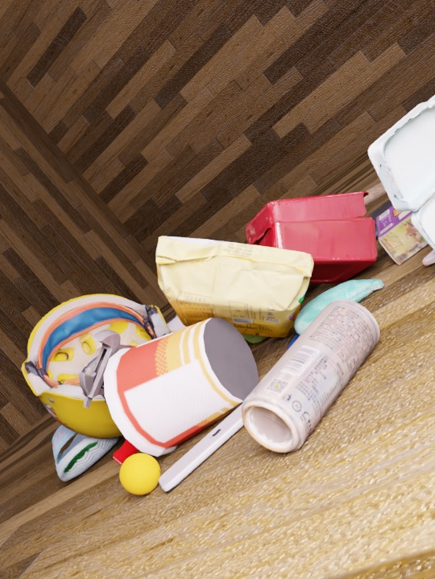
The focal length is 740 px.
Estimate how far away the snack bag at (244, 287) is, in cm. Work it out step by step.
Edges: (156, 269), (307, 291)
Real size ~ 17.1 cm
Size in the image = sqrt((307 - 156)**2 + (291 - 269)**2) = 153 px
Depth = focal length * real size / size in the image = 740 * 17.1 / 153 = 82.7 cm
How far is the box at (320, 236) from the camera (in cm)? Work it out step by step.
Edges: (246, 239), (376, 239)
Real size ~ 15.6 cm
Size in the image = 376 - 246 = 130 px
Depth = focal length * real size / size in the image = 740 * 15.6 / 130 = 88.8 cm
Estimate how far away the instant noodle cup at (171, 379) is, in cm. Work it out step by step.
Edges: (110, 414), (255, 362)
Real size ~ 16.4 cm
Size in the image = sqrt((255 - 110)**2 + (414 - 362)**2) = 154 px
Depth = focal length * real size / size in the image = 740 * 16.4 / 154 = 78.8 cm
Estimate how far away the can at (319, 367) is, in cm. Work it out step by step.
Edges: (361, 305), (258, 443)
Real size ~ 13.5 cm
Size in the image = sqrt((361 - 258)**2 + (443 - 305)**2) = 172 px
Depth = focal length * real size / size in the image = 740 * 13.5 / 172 = 58.1 cm
